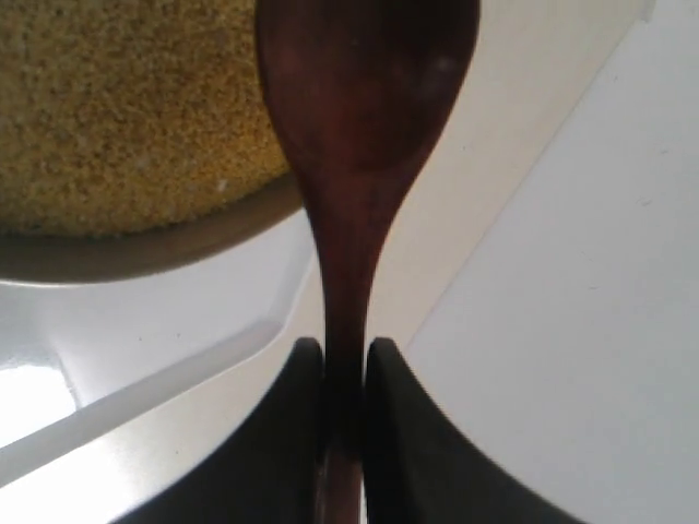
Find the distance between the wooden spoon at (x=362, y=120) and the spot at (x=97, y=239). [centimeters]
~7.6 cm
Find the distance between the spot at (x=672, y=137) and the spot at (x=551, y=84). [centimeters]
~11.6 cm
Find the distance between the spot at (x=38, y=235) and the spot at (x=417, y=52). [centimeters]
~9.1 cm
